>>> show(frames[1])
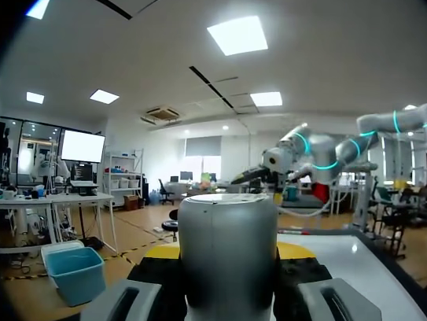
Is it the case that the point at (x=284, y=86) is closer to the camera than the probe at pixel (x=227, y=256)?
No.
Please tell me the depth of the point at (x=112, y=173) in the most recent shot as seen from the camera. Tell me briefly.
Approximately 12.4 feet.
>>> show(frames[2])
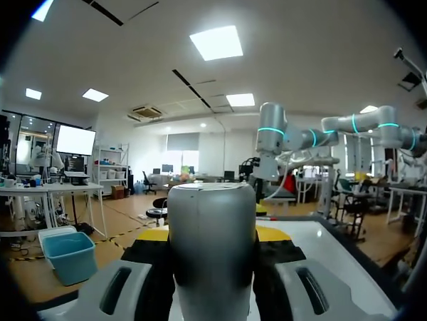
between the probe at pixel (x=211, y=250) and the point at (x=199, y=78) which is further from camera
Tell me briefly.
I'd go with the point at (x=199, y=78).
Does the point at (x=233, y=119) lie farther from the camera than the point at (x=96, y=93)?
Yes.
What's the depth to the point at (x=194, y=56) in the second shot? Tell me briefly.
Somewhere near 6.1 feet.
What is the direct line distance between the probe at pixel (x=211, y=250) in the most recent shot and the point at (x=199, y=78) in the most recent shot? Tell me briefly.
My estimate is 9.4 feet.
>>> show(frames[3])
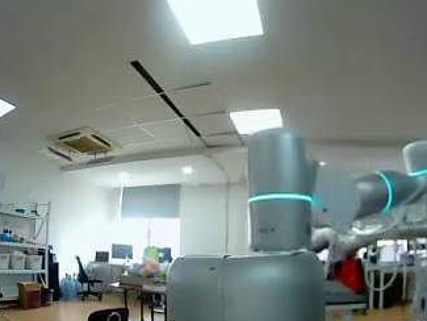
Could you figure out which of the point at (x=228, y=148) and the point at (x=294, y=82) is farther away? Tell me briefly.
Looks like the point at (x=228, y=148).
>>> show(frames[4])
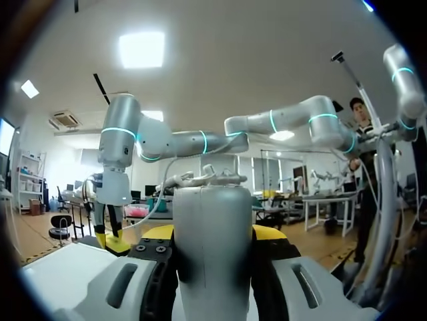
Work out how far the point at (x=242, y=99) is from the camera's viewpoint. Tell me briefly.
It's roughly 8.0 feet from the lens.
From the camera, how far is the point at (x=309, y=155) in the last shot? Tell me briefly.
About 15.2 feet.
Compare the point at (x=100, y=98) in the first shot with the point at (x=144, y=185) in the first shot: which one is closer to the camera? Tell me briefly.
The point at (x=100, y=98) in the first shot is nearer the lens.
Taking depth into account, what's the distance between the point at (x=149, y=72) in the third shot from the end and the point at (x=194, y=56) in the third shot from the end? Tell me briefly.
They're about 2.9 feet apart.
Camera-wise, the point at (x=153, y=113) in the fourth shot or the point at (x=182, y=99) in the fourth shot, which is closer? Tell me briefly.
Should be the point at (x=182, y=99) in the fourth shot.
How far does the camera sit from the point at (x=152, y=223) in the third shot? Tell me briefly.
17.2 feet, roughly.
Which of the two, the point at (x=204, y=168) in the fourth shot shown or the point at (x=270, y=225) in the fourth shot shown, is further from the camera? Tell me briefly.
That's the point at (x=270, y=225) in the fourth shot shown.
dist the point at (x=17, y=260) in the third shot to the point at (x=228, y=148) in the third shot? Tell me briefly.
12.6 feet
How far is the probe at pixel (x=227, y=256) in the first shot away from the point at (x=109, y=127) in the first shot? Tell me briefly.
approx 16.9 feet
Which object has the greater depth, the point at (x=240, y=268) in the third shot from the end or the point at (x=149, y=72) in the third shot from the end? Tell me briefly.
The point at (x=149, y=72) in the third shot from the end is further away.
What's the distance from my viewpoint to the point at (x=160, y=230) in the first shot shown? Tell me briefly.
Somewhere near 8.9 feet.
